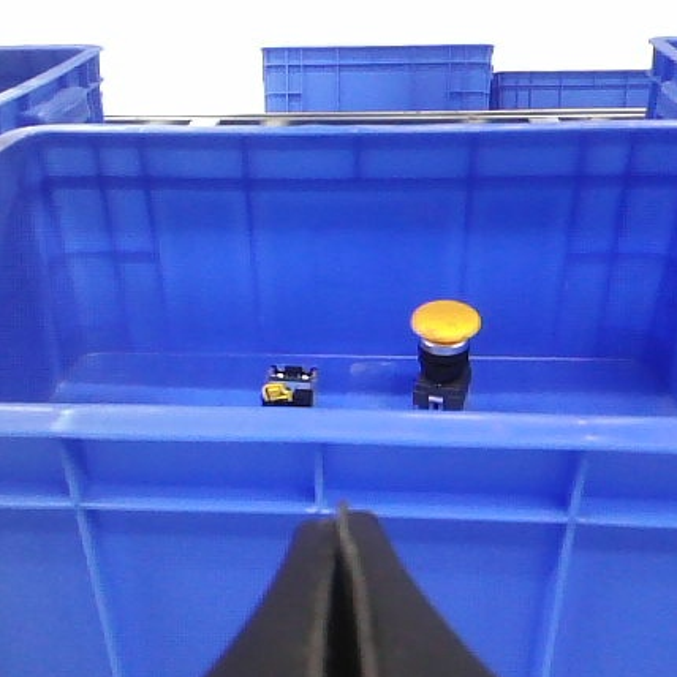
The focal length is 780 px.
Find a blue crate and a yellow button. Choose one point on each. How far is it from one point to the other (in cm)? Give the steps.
Blue crate: at (419, 78), depth: about 147.6 cm
Yellow button: at (445, 323), depth: about 43.4 cm
Offset in the image plane: about 52.6 cm
Depth offset = 147.6 - 43.4 = 104.2 cm
Total distance = sqrt(offset in the image plane^2 + depth offset^2) = sqrt(52.6^2 + 104.2^2) = 116.7 cm
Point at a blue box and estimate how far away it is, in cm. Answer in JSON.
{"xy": [514, 87], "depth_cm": 178.1}
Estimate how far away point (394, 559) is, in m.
0.099
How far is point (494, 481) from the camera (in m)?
0.211
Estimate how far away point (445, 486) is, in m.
0.214
